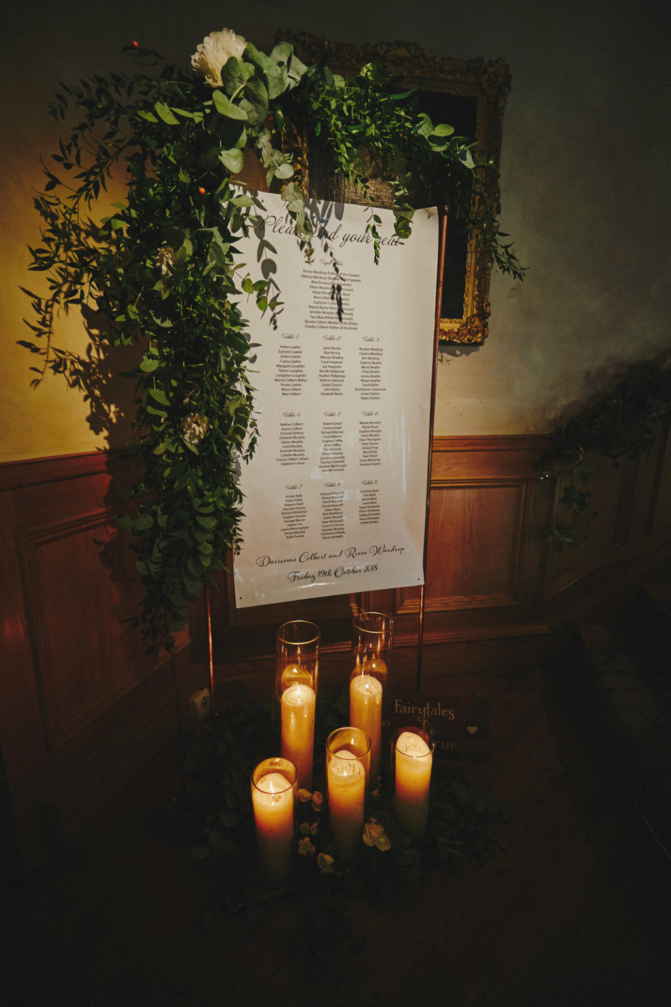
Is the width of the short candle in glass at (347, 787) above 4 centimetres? yes
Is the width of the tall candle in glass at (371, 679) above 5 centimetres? yes
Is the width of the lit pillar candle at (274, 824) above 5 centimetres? yes
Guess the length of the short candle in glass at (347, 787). 26.0 centimetres end to end.
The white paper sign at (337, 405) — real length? About 85.7 centimetres.
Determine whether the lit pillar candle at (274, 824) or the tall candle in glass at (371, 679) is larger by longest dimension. The tall candle in glass, I'd say.
